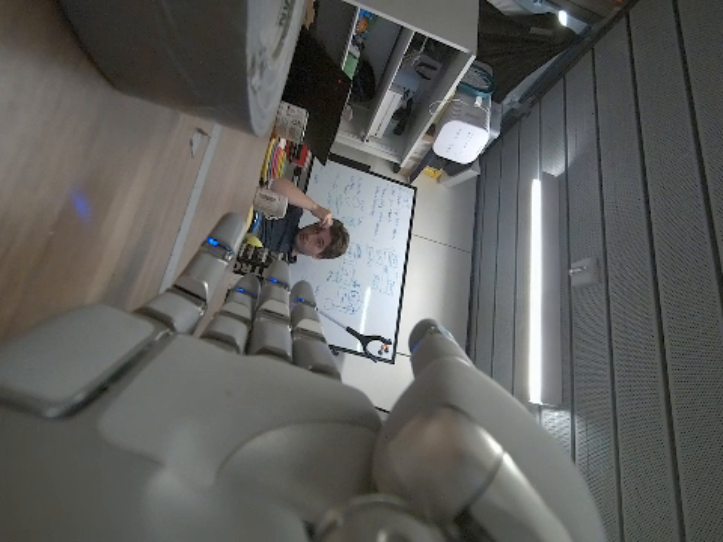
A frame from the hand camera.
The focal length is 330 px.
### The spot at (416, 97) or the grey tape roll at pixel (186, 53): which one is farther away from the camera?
the spot at (416, 97)

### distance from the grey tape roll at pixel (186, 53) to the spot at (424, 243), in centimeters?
~259.7 centimeters

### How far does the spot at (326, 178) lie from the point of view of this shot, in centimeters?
~229.1 centimeters

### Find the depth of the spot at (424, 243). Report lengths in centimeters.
~263.2 centimeters

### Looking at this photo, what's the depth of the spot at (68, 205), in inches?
~4.1 inches

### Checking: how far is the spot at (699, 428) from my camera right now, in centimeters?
~123.1 centimeters

